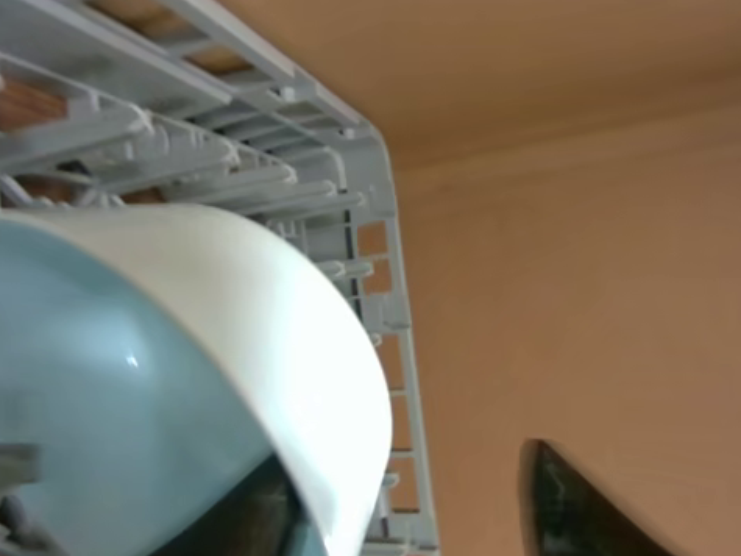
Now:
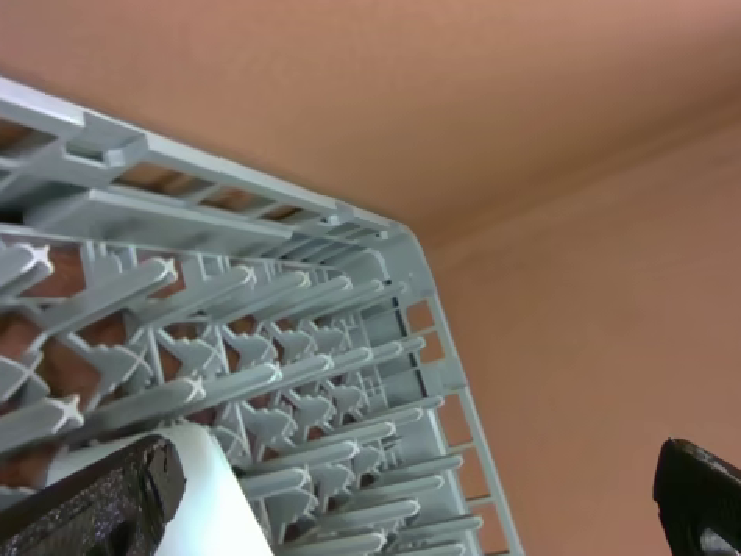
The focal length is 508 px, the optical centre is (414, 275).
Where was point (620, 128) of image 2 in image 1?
[651, 67]
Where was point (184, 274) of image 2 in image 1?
[72, 115]
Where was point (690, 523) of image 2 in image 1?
on the gripper
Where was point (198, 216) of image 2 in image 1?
[86, 24]
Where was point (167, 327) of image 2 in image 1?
[21, 177]
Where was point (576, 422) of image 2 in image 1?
[516, 386]
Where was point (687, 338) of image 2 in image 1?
[653, 321]
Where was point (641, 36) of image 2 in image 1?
out of view
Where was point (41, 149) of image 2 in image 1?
out of view
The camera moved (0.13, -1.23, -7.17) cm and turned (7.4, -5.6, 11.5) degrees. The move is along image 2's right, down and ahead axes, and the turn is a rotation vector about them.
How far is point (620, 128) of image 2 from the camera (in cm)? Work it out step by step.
Same point in image 1: (651, 67)
Lens distortion: small
Without the rotation = (651, 67) rotated by (-7.4, 5.6, -11.5) degrees = (660, 85)
Disparity in y = 85 - 128 = -43 px
Pixels from centre = 85 - 275 = -190 px
Depth = (focal length × move down - pixels from centre × move ahead) / disparity = (508 × (-1.23) - (-190) × (-7.17)) / (-43) = (-624.84 - 1362.3) / (-43) = -1987.14 / (-43) = 46.2 cm
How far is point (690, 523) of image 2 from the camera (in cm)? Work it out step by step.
Same point in image 1: it moves with the camera, so can't triangulate
Estimated depth ≈ 8.3 cm
